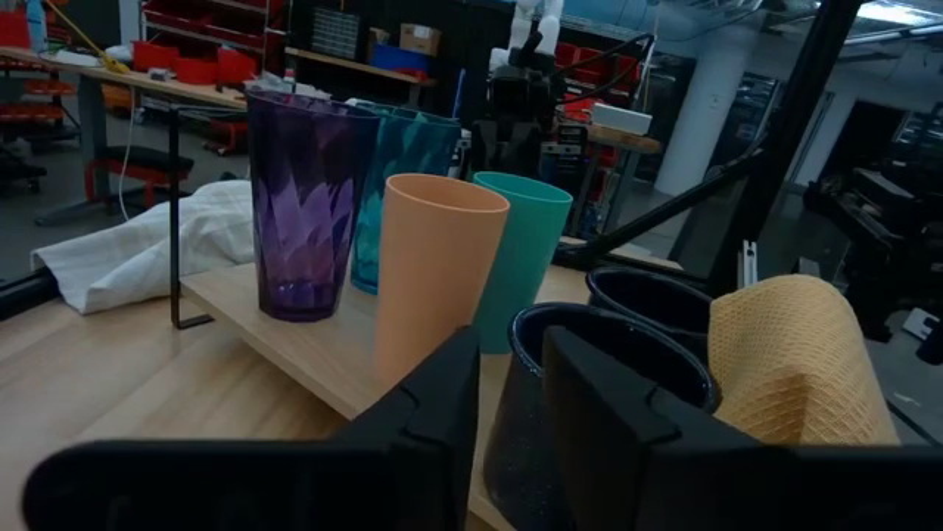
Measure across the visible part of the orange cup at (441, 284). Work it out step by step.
Real size ≈ 6.4 cm
Edges: (378, 278), (482, 288)
Size in the image = sqrt((482 - 378)^2 + (288 - 278)^2) = 104 px
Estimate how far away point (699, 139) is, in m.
5.115
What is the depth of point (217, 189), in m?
0.626
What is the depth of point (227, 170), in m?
3.872
